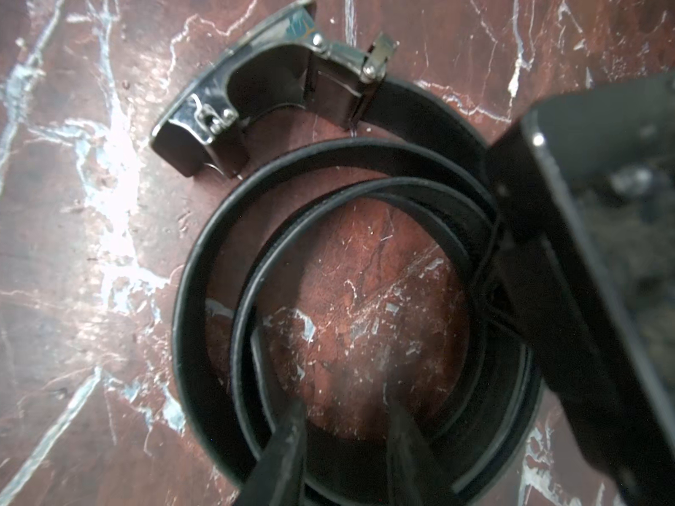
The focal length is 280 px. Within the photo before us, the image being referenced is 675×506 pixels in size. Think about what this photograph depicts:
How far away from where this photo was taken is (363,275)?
0.14 meters

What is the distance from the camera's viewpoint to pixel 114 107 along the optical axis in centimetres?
11.4

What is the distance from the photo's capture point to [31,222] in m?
0.11

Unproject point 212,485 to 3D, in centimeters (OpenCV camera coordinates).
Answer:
(-5.5, 9.5, 12.7)

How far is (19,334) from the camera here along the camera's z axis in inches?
4.33

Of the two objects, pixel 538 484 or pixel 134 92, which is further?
pixel 538 484

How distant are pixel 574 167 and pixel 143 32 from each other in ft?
0.50

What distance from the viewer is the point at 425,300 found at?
0.15 m

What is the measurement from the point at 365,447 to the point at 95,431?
0.12 m

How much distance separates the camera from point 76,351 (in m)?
0.11

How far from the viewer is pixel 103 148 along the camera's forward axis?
11.4cm

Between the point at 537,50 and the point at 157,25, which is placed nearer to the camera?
the point at 157,25

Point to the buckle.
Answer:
(263, 100)

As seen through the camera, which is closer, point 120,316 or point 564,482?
point 120,316

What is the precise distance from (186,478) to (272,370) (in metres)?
0.06

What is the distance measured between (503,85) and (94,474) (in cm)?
25.7

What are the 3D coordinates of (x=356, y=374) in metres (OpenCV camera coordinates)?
(0.010, 0.056, 0.141)

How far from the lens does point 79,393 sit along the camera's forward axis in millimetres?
115
